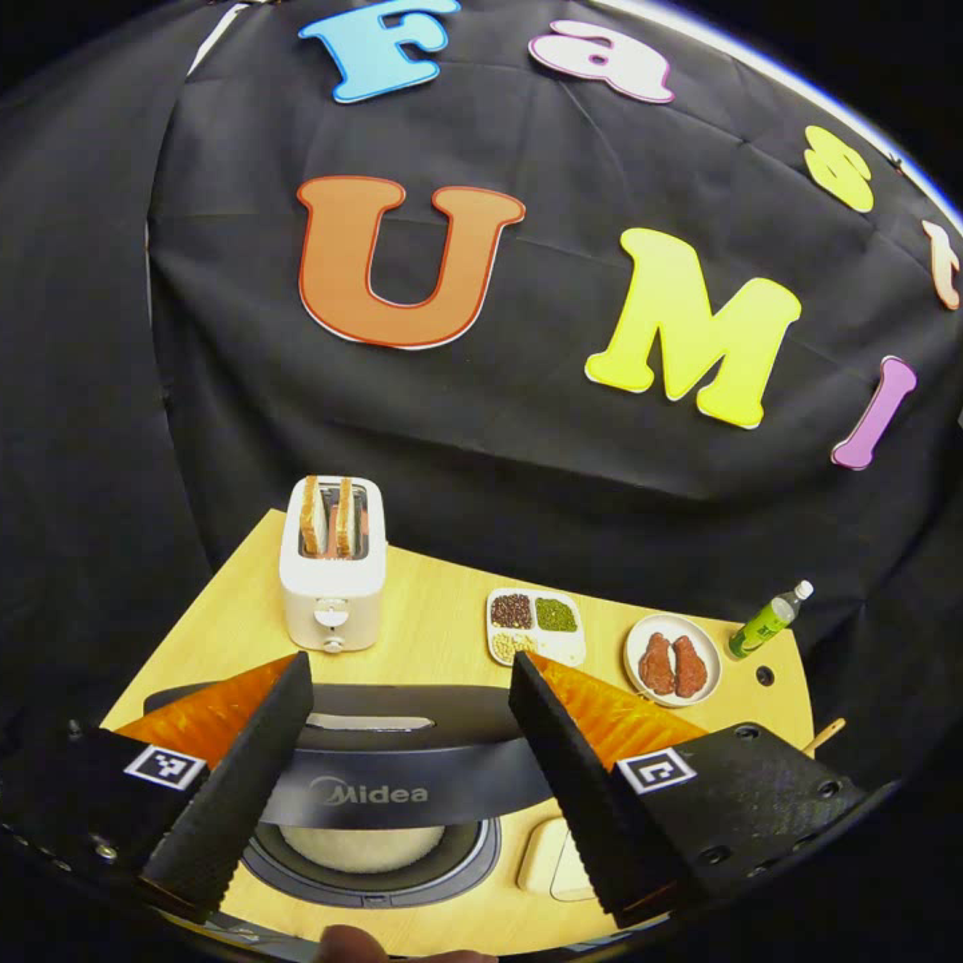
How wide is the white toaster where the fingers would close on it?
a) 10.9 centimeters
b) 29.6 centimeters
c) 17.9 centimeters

a

